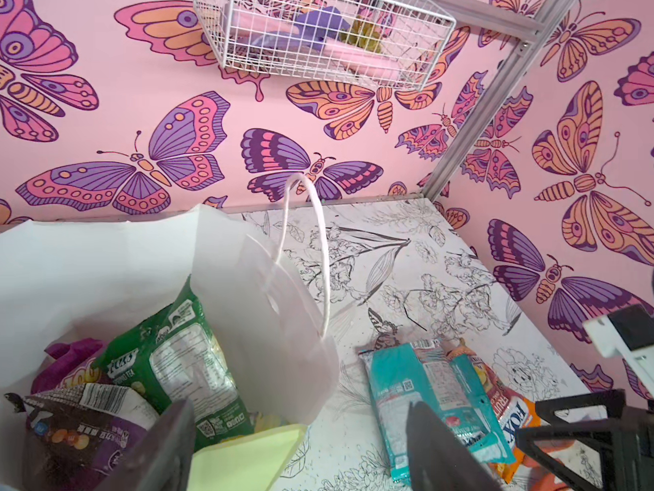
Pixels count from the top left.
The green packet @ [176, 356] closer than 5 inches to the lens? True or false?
false
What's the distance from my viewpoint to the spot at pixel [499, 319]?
720 millimeters
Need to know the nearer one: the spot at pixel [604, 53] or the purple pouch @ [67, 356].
the purple pouch @ [67, 356]
